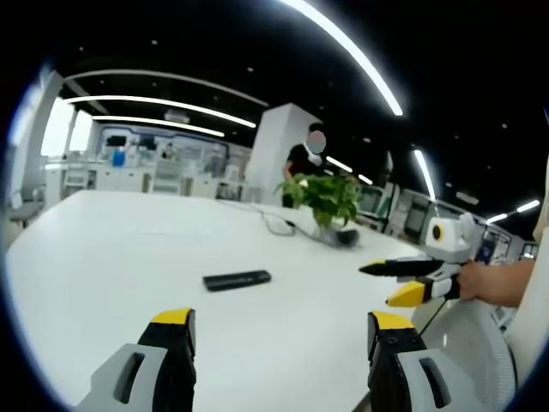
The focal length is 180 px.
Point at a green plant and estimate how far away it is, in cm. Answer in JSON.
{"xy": [332, 196], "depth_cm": 72.1}
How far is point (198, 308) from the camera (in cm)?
24.6
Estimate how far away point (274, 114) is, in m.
3.29
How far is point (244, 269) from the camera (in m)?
0.42
